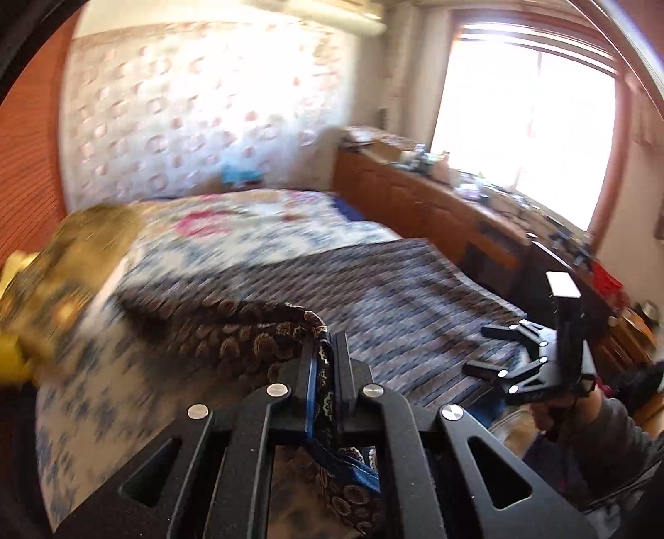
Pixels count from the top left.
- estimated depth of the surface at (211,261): 37.4cm
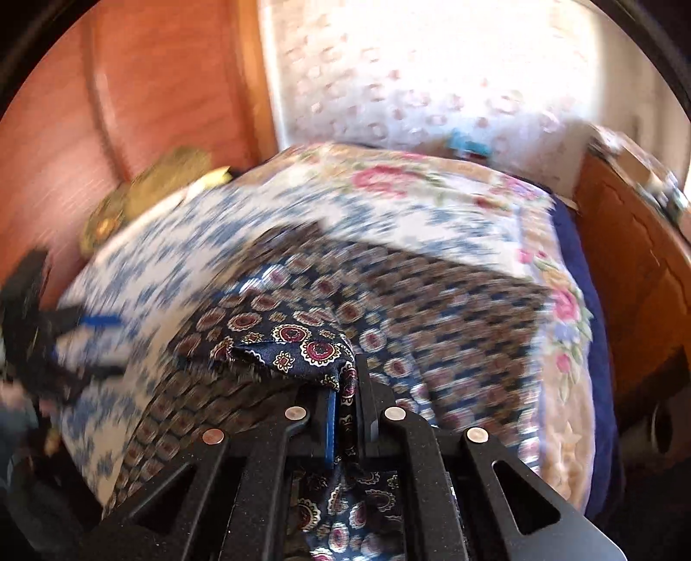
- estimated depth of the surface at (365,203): 36.1cm
